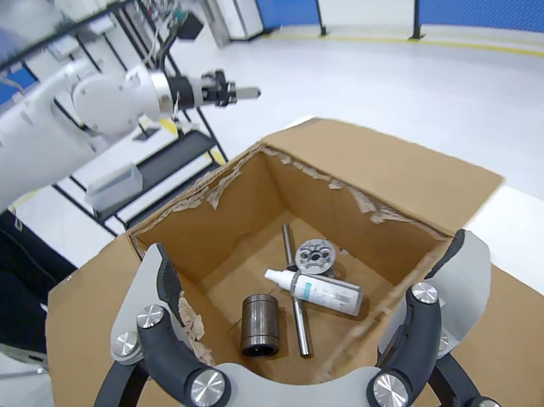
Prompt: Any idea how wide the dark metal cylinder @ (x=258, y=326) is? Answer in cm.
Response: ~4.7 cm

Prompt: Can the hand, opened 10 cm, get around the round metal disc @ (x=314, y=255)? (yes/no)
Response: Yes

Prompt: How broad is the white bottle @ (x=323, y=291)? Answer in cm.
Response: ~3.8 cm

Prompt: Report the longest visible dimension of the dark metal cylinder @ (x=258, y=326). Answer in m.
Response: ~0.083 m

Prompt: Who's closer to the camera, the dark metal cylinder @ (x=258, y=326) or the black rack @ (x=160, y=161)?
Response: The dark metal cylinder

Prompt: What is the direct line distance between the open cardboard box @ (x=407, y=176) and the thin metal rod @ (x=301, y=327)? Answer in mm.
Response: ~234 mm

